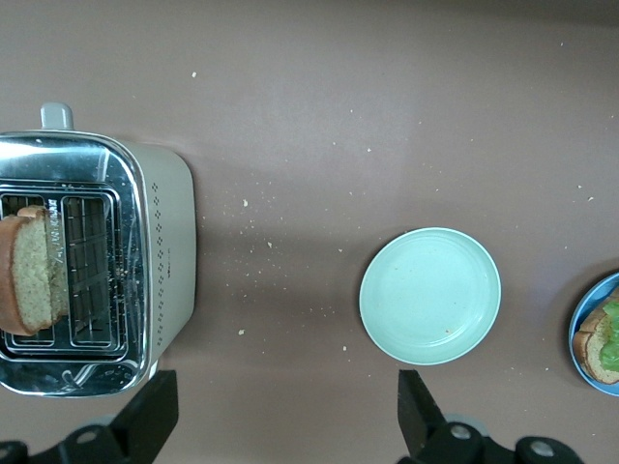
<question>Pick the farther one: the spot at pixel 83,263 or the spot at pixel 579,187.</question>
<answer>spot at pixel 579,187</answer>
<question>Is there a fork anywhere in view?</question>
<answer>No, there's no fork in view.</answer>
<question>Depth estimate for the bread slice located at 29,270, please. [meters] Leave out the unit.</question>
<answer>0.304</answer>
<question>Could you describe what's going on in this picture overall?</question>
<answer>A robot's dark gripper jaws reach in from the bottom edge over a greyish-brown counter scattered with crumbs. A shiny toaster with bread in it stands on the left, with an empty pale green plate to its right. At the right edge, a blue dish partly in view holds bread with something green and leafy.</answer>
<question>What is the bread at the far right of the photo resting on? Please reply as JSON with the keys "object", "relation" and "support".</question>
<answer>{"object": "bread", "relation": "on", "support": "blue dish"}</answer>
